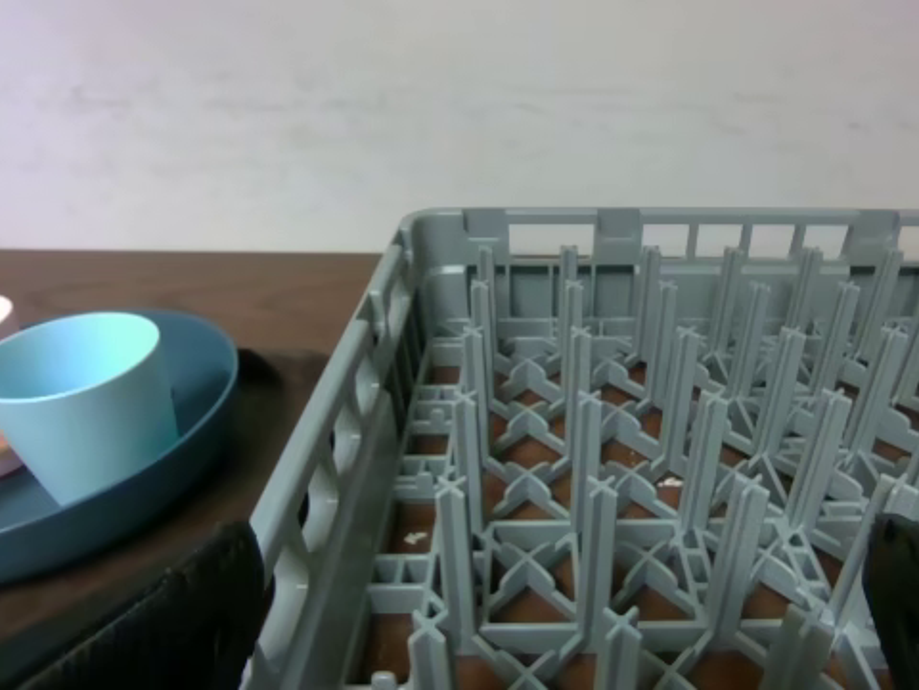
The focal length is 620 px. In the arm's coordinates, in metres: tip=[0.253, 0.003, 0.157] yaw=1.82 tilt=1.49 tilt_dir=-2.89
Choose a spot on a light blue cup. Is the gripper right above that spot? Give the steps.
Light blue cup: at (75, 401)
Spot straight below the gripper: below the image
Gap right in the image ≈ -0.203 m
Gap up in the image ≈ 0.148 m
Image right, in the arm's axes = (cos(yaw), sin(yaw)) = (cos(1.82), sin(1.82)) = (-0.247, 0.969)
Image up, in the arm's axes = (-sin(yaw), cos(yaw)) = (-0.969, -0.247)
Move = gap right × image right + gap up × image up = -0.203 × (-0.247, 0.969) + 0.148 × (-0.969, -0.247) = (-0.093, -0.233) m
Goal = tip + move = (0.253, 0.003) + (-0.093, -0.233) = (0.160, -0.230) m
Distance to move = √((-0.093)² + (-0.233)²) = 0.251 m
Lined up (within 0.02 m)? 0.251 ≥ 0.02, so no
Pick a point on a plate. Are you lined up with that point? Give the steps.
Plate: at (194, 451)
Spot straight below the gripper: below the image
Gap right in the image ≈ -0.178 m
Gap up in the image ≈ 0.172 m
Image right, in the arm's axes = (cos(yaw), sin(yaw)) = (cos(1.82), sin(1.82)) = (-0.247, 0.969)
Image up, in the arm's axes = (-sin(yaw), cos(yaw)) = (-0.969, -0.247)
Move = gap right × image right + gap up × image up = -0.178 × (-0.247, 0.969) + 0.172 × (-0.969, -0.247) = (-0.123, -0.215) m
Goal = tip + move = (0.253, 0.003) + (-0.123, -0.215) = (0.130, -0.212) m
Distance to move = √((-0.123)² + (-0.215)²) = 0.248 m
Lined up (within 0.02 m)? 0.248 ≥ 0.02, so no
